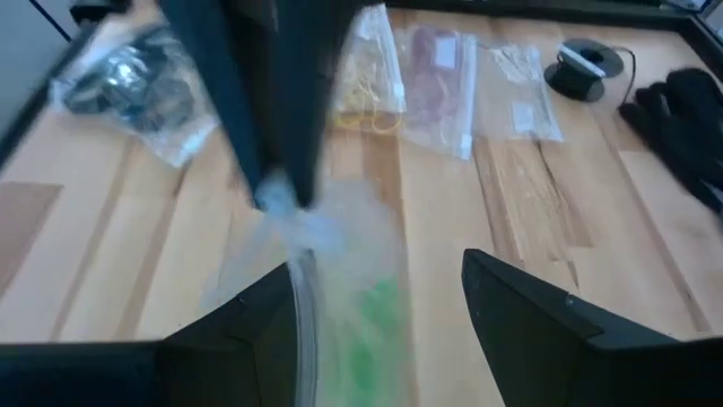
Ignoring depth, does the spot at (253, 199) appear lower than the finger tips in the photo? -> No.
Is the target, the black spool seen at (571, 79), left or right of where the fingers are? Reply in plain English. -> The black spool seen at (571, 79) lies to the gripper's right.
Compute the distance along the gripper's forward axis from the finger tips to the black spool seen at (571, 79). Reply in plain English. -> Along the tool axis, the black spool seen at (571, 79) sits beyond the tool tip by 322mm.
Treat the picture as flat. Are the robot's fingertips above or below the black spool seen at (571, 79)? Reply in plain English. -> In the picture, the robot's fingertips are below the black spool seen at (571, 79).
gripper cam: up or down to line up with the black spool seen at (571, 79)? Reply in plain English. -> Judging by the wrist camera, the tool tip reaches alignment with the black spool seen at (571, 79) by moving up.
